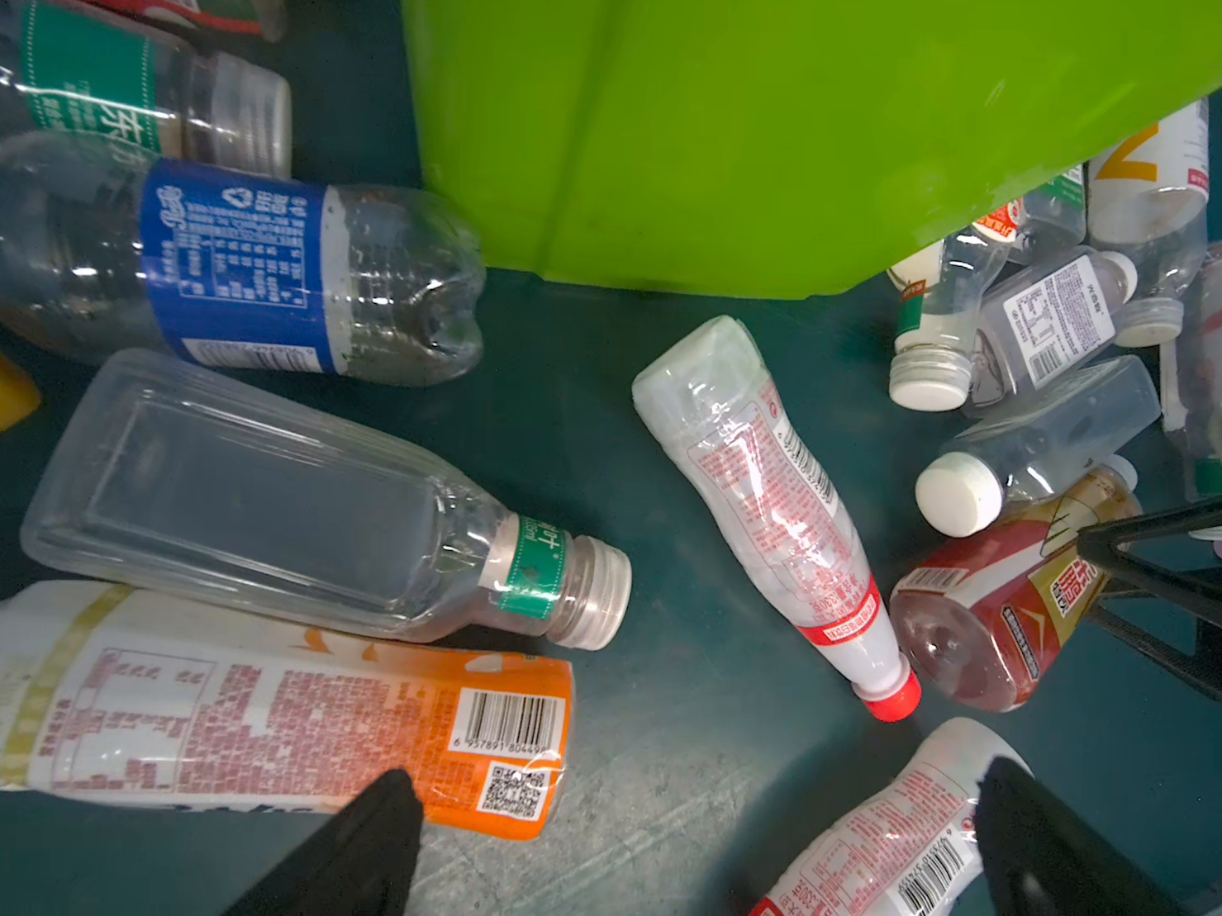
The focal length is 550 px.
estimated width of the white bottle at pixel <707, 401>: 4.9 centimeters
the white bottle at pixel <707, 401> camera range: 21.0 centimeters
